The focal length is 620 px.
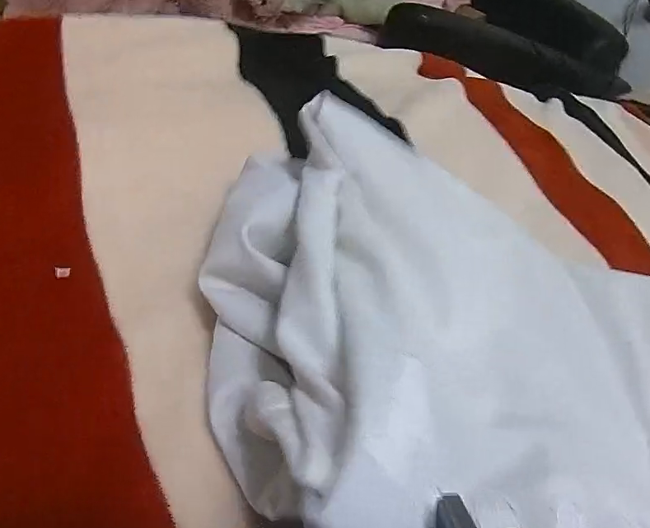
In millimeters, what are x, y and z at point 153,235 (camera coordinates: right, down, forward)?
(-72, -13, 251)

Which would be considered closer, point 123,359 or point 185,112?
point 123,359

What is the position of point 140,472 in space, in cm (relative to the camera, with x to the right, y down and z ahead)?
(-5.5, 5.9, 16.5)

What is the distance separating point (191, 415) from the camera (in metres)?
0.189

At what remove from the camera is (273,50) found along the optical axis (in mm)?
445

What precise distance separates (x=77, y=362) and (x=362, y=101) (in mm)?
300

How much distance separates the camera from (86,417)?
17.3 cm

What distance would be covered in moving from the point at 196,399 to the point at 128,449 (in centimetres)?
3.2

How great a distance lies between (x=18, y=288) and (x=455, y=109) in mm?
391

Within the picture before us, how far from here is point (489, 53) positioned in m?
1.001

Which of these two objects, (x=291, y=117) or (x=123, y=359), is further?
(x=291, y=117)

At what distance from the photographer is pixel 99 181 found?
262 mm

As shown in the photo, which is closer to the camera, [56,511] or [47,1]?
[56,511]

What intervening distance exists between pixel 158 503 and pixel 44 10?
728 millimetres

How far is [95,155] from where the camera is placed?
27.4 centimetres

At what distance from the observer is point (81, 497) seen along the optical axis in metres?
0.151

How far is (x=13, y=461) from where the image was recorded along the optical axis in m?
0.150
